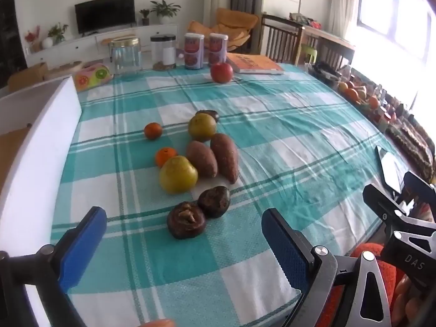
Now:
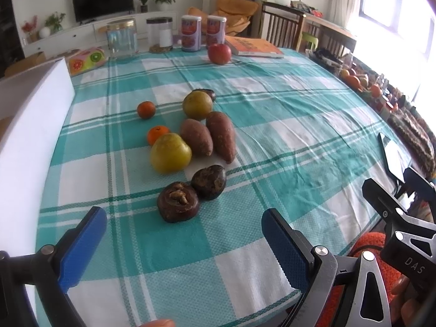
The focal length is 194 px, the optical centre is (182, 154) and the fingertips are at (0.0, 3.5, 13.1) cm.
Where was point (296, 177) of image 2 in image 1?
[294, 195]
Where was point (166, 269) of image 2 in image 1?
[176, 281]
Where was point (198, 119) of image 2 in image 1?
[203, 141]
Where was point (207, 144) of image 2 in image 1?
[213, 166]
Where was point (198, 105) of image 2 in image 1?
[203, 127]
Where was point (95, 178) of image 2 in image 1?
[106, 196]
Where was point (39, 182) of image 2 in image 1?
[50, 198]
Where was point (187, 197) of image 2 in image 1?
[195, 216]
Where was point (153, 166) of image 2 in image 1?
[161, 186]
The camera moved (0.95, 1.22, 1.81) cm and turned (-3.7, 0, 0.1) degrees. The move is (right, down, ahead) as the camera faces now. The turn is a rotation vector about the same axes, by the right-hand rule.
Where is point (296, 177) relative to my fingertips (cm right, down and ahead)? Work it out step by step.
Same point in image 1: (294, 195)
Lens distortion: too large to triangulate
Depth ≈ 24.2 cm
Right of the camera ≈ 16.2 cm
Down from the camera ≈ 3.4 cm
From the fingertips = (right, down, depth) − fingertips = (16.2, 3.4, 24.2) − (0.0, 3.5, 13.1) = (16.2, -0.1, 11.1) cm
Would closing now pinch that exact spot? no
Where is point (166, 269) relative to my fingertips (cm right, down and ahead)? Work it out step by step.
Same point in image 1: (176, 281)
Lens distortion: too large to triangulate
Depth ≈ 17.0 cm
Right of the camera ≈ -1.7 cm
Down from the camera ≈ 11.6 cm
From the fingertips = (right, down, depth) − fingertips = (-1.7, 11.6, 17.0) − (0.0, 3.5, 13.1) = (-1.7, 8.1, 3.9) cm
Would closing now pinch that exact spot? no
